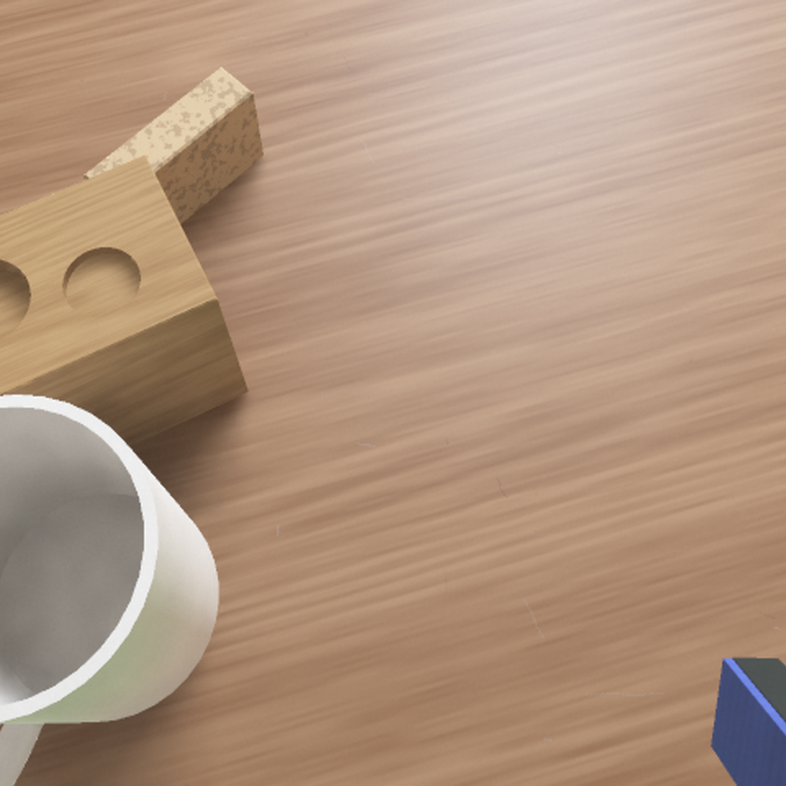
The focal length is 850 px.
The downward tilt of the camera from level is 69°.
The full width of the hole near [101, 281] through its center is 2 cm.
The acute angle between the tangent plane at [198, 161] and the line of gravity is 0°.
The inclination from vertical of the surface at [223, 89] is 90°.
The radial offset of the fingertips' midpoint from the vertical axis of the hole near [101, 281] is 12 cm.
